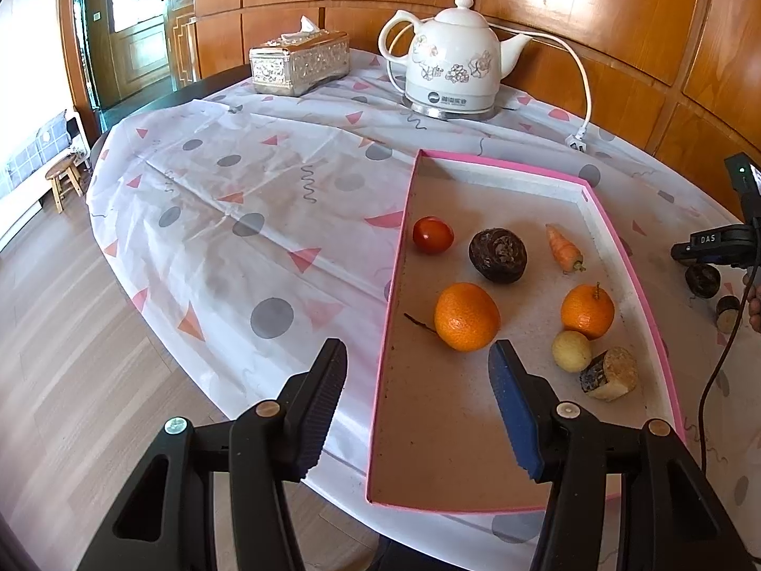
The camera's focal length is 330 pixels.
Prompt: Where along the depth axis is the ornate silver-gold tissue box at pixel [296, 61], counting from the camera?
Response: About 0.451 m

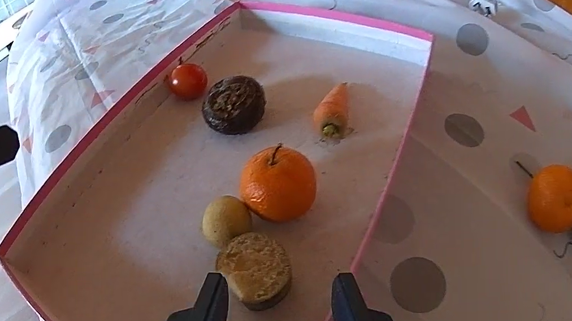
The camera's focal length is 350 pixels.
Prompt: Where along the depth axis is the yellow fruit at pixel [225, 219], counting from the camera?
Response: About 0.169 m

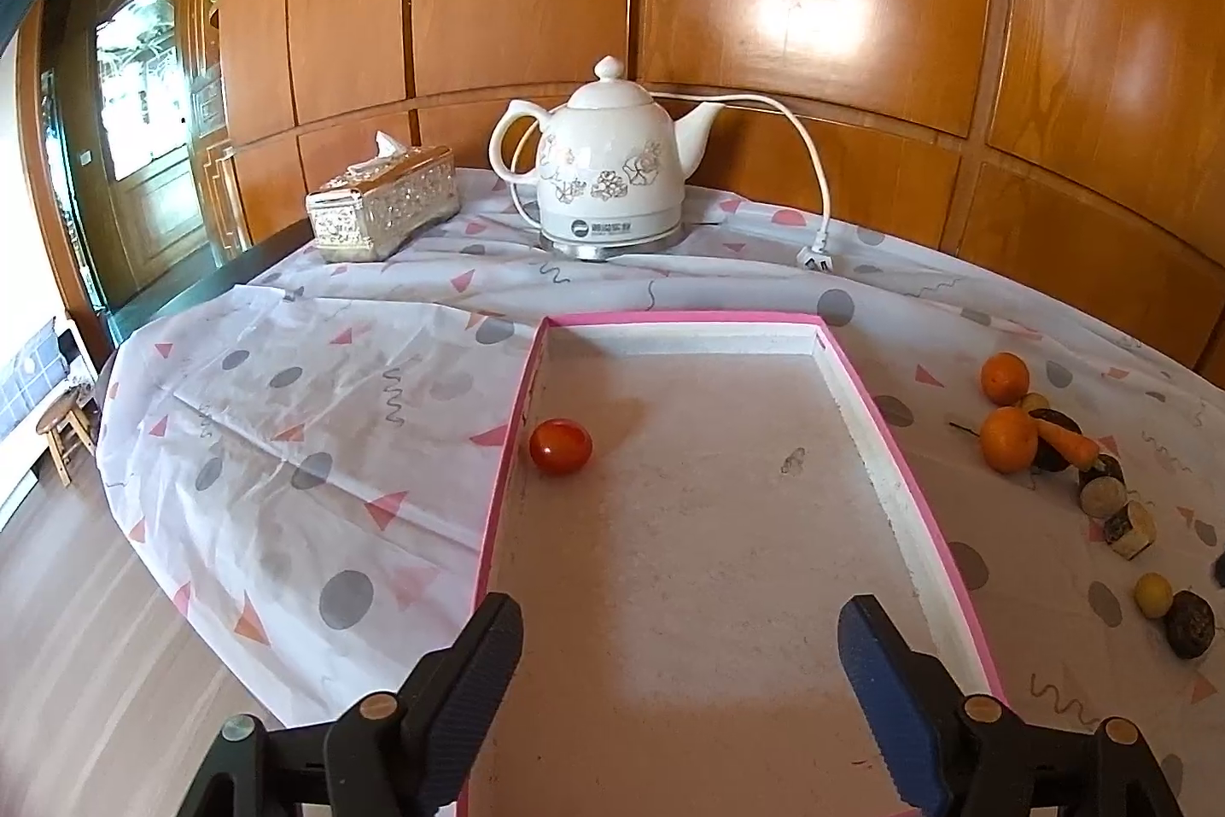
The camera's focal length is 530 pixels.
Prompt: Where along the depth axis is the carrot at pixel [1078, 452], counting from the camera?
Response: About 0.264 m

